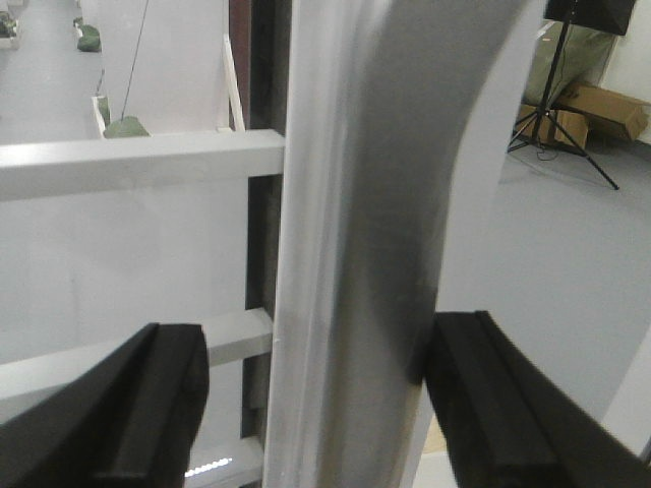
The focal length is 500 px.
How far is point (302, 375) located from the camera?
126 mm

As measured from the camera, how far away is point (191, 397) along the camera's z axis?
0.100 meters

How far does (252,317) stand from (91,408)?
0.489 feet

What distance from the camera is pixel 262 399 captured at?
231 millimetres

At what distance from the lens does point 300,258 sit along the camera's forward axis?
0.420 feet

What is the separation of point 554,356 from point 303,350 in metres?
1.663

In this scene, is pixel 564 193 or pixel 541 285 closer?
pixel 541 285

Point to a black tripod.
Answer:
[553,73]

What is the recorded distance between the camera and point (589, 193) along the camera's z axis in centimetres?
262.6

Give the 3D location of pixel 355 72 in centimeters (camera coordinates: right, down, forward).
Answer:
(0.8, -2.9, 9.4)

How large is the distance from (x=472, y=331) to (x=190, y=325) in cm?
6.0

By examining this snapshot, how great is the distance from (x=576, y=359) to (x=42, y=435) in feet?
5.739

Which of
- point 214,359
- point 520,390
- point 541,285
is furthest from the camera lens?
point 541,285

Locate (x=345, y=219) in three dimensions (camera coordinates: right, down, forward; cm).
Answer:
(0.7, -0.1, 10.4)

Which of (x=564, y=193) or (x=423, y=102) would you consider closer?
(x=423, y=102)

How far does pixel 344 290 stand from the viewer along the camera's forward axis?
0.109 m

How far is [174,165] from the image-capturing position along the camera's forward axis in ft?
0.601

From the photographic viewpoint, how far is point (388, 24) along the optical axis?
89 millimetres
